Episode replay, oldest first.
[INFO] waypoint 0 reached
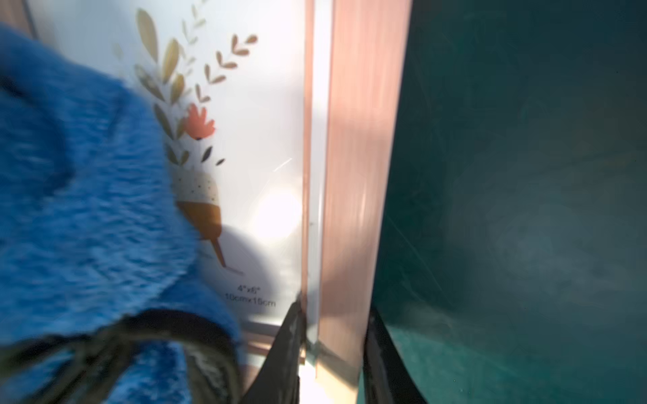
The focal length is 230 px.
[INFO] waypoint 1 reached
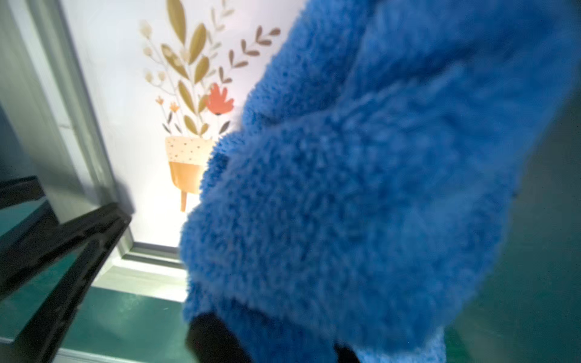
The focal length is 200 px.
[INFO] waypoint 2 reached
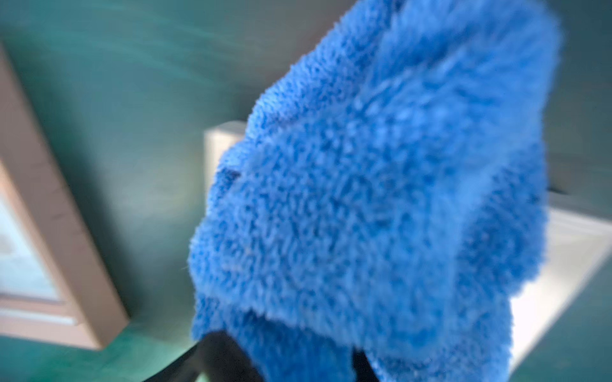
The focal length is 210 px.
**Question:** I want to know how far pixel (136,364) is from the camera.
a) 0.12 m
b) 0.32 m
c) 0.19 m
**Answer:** c) 0.19 m

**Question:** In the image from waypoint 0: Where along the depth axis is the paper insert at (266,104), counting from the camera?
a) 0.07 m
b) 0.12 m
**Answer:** a) 0.07 m

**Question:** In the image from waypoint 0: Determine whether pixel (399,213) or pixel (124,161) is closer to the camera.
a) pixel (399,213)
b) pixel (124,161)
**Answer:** b) pixel (124,161)

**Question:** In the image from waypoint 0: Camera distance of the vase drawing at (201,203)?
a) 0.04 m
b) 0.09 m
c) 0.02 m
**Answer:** b) 0.09 m

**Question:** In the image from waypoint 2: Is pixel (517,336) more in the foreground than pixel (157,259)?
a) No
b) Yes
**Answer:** b) Yes

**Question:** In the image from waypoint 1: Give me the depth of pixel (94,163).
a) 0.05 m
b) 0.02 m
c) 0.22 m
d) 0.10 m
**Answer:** d) 0.10 m

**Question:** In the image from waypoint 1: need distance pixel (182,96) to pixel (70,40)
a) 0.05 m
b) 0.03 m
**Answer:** a) 0.05 m

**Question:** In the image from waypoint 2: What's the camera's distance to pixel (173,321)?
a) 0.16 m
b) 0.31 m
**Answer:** a) 0.16 m

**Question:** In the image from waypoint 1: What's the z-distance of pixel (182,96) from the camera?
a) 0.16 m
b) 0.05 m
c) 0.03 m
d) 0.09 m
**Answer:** d) 0.09 m

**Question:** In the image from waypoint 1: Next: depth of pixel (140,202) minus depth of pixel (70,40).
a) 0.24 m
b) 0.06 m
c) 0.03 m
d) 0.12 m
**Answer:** c) 0.03 m

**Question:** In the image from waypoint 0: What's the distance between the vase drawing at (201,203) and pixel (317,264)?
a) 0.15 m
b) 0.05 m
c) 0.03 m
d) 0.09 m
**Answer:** b) 0.05 m

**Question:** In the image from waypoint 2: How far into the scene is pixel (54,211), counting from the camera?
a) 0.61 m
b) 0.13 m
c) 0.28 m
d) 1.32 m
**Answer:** b) 0.13 m

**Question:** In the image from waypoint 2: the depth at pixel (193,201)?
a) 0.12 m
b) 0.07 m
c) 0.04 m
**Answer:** a) 0.12 m

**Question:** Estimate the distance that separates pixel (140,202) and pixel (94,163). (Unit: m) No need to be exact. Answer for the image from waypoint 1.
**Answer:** 0.03 m

